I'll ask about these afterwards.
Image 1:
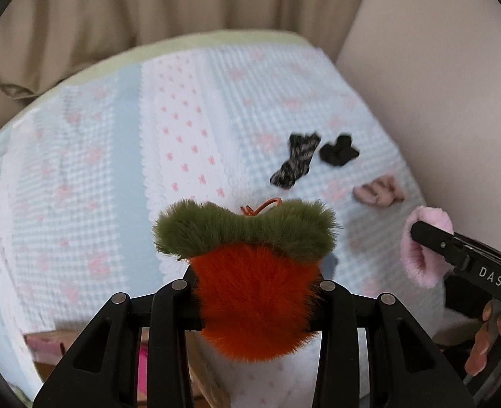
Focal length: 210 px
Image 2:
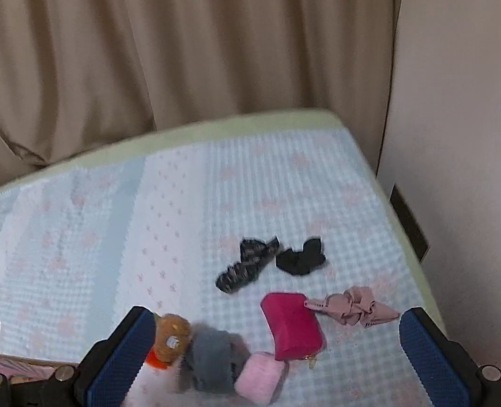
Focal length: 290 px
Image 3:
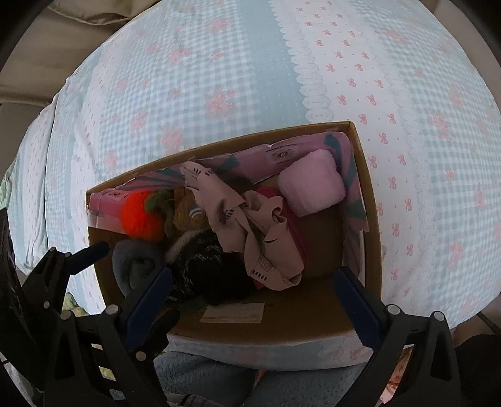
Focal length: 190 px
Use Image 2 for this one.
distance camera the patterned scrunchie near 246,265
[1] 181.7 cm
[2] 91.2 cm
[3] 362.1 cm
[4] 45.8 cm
[4]

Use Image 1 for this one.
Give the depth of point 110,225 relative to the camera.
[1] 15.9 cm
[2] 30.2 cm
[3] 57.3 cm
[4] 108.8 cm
[2]

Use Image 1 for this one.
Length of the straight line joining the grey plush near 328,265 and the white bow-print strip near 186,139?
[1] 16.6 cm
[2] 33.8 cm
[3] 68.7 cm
[2]

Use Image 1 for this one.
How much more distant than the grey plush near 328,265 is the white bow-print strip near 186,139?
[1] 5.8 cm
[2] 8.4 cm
[1]

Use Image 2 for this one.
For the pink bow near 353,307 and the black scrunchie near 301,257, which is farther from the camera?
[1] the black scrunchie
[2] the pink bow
[1]

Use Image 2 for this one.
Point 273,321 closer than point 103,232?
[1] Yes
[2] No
[1]

